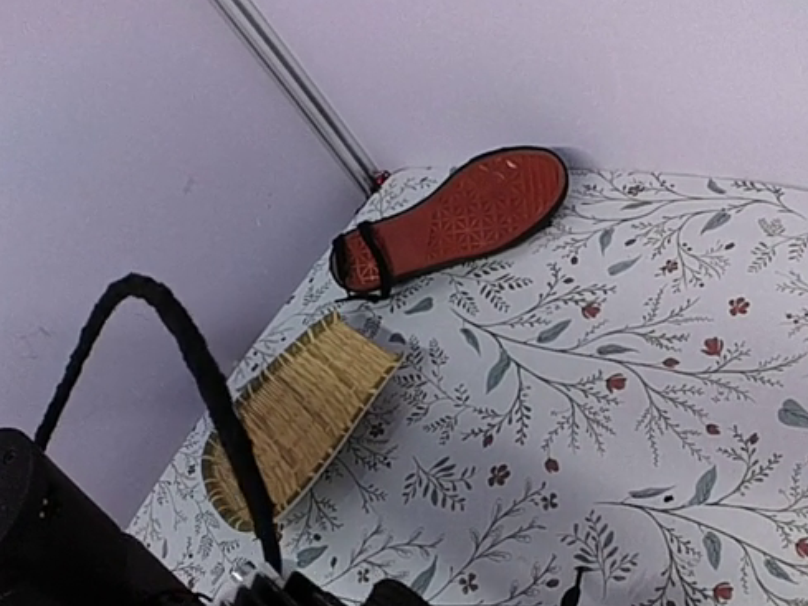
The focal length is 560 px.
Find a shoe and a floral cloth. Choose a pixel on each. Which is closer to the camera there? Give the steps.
Shoe: at (496, 200), depth ≈ 49.7 cm
Floral cloth: at (688, 398), depth ≈ 34.8 cm
Compare the depths: 34.8 < 49.7
Closer to the camera: floral cloth
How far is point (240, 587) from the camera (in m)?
0.106
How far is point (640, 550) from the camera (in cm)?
31.0
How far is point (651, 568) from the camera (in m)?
0.300
